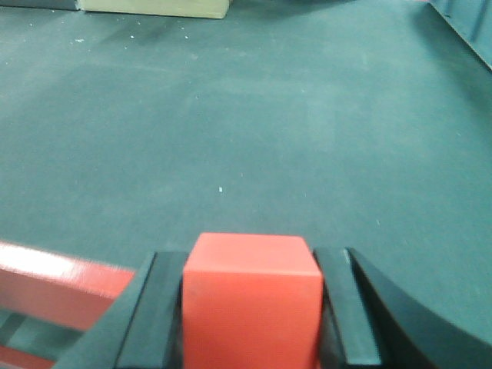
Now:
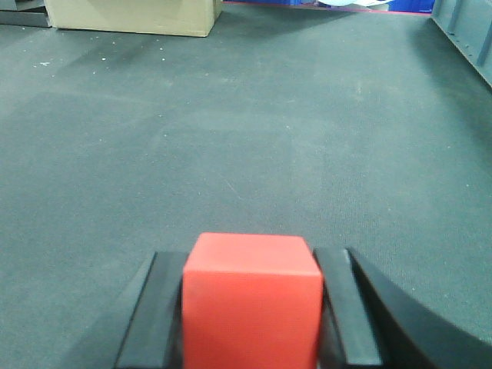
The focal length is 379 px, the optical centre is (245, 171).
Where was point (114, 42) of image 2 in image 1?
[139, 23]
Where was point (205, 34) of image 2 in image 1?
[222, 16]
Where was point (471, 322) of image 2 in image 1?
[459, 227]
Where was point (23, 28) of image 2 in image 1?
[53, 11]
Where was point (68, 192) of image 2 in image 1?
[120, 139]
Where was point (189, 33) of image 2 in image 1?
[207, 15]
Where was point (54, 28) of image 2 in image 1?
[82, 10]
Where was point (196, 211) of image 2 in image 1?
[230, 153]
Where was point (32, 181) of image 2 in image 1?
[87, 131]
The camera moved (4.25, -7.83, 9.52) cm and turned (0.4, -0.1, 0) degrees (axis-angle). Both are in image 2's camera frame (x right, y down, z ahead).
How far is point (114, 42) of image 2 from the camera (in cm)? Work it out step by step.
In image 1: (139, 23)
Lens distortion: small
With the camera's turn undone = (139, 23) rotated by (-0.4, 0.1, 0) degrees = (140, 26)
Shift in x = 140 - 114 = 26 px
Pixels from centre = 140 - 245 = -105 px
Depth = (focal length * move right - pixels from centre * move ahead) / shift = (379 * 4.25 - (-105) * 9.52) / 26 = (1610.75 - (-999.6)) / 26 = 2610.35 / 26 = 100.4 cm
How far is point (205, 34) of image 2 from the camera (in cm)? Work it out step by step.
In image 1: (222, 16)
Lens distortion: small
With the camera's turn undone = (222, 16) rotated by (-0.4, 0.1, 0) degrees = (223, 19)
Shift in x = 223 - 205 = 18 px
Pixels from centre = 223 - 245 = -22 px
Depth = (focal length * move right - pixels from centre * move ahead) / shift = (379 * 4.25 - (-22) * 9.52) / 18 = (1610.75 - (-209.44)) / 18 = 1820.19 / 18 = 101.1 cm
